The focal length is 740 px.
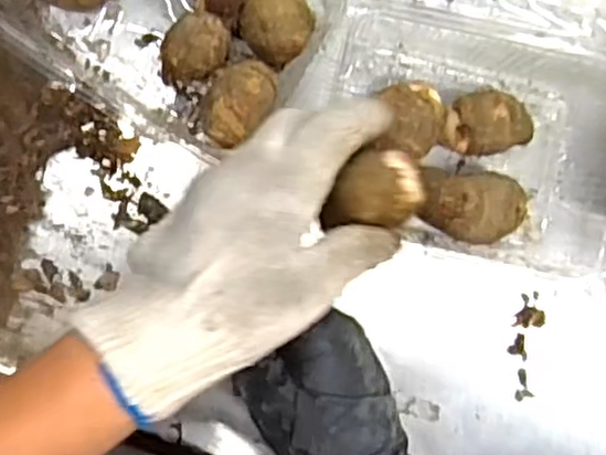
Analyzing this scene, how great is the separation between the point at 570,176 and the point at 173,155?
0.242 meters

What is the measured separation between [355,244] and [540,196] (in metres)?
0.192

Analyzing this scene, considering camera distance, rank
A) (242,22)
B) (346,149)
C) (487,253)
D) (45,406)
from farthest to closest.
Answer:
(487,253), (242,22), (346,149), (45,406)

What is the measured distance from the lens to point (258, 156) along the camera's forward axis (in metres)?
0.310

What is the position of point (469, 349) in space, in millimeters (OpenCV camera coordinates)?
(102, 74, 474)

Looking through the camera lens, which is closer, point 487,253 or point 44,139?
point 44,139

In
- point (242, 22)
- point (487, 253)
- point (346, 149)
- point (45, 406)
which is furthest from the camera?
point (487, 253)

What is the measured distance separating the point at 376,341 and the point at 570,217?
139 mm

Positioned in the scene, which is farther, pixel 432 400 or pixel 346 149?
pixel 432 400

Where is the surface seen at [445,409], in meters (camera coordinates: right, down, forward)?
(0.087, 0.111, 0.476)

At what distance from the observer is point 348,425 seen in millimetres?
352

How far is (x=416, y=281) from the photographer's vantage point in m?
0.467

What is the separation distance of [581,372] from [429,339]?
0.100m

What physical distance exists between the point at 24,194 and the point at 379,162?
8.00 inches

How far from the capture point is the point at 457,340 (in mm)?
472

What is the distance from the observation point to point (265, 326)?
296 mm

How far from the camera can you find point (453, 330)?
1.547 ft

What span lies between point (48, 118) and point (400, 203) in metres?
0.207

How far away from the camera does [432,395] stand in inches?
18.64

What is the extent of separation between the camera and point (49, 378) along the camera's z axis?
28.8cm

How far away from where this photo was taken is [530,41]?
40.7cm

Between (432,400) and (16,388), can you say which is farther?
(432,400)

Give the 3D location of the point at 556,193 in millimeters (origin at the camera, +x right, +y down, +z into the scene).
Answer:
(155, -22, 468)
